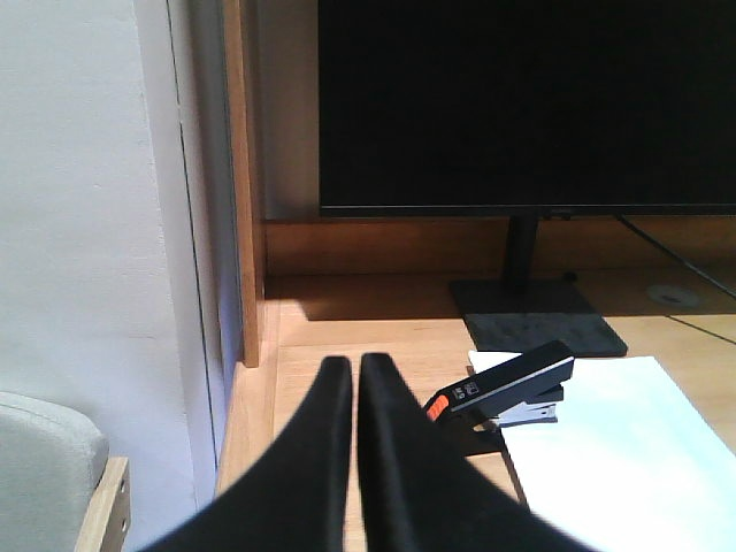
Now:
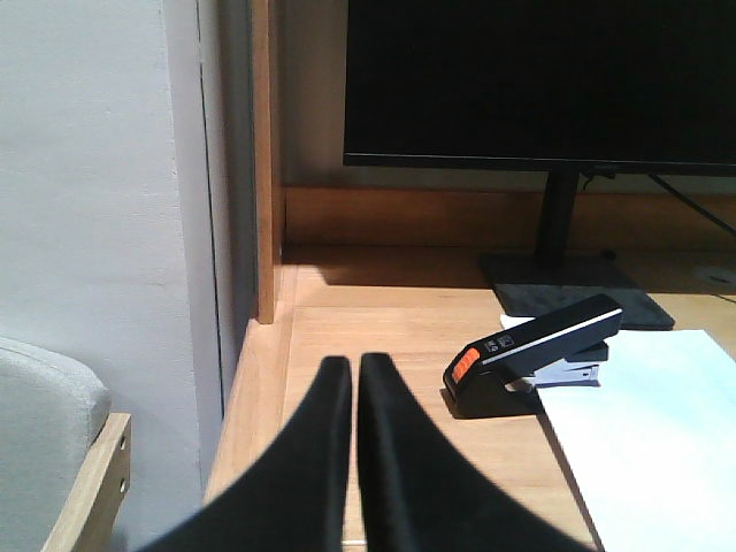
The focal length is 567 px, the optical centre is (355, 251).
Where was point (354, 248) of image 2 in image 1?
[333, 279]
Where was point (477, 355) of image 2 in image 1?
[446, 403]
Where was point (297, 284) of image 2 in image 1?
[280, 321]
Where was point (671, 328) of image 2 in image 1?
[624, 354]
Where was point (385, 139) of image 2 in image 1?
[358, 192]
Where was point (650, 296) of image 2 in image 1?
[606, 320]
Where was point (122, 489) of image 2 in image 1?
[124, 528]
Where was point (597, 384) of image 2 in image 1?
[555, 420]
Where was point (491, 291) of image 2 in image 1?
[461, 321]
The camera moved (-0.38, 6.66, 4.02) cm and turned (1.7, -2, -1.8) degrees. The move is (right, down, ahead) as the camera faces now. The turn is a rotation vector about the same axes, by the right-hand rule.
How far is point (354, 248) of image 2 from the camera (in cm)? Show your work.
In image 1: (333, 279)
Lens distortion: small
With the camera's turn undone = (333, 279) rotated by (-1.7, 2, 1.8) degrees = (352, 295)
Parallax in y = 295 - 248 = 47 px
Pixels from centre = 295 - 251 = 44 px
Depth = (focal length * move down - pixels from centre * move ahead) / parallax = (567 * 6.66 - 44 * 4.02) / 47 = (3776.22 - 176.88) / 47 = 3599.34 / 47 = 76.6 cm
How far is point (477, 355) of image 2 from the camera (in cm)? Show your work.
In image 1: (446, 403)
Lens distortion: small
With the camera's turn undone = (446, 403) rotated by (-1.7, 2, 1.8) degrees = (462, 425)
Parallax in y = 425 - 355 = 70 px
Pixels from centre = 425 - 251 = 174 px
Depth = (focal length * move down - pixels from centre * move ahead) / parallax = (567 * 6.66 - 174 * 4.02) / 70 = (3776.22 - 699.48) / 70 = 3076.74 / 70 = 44.0 cm
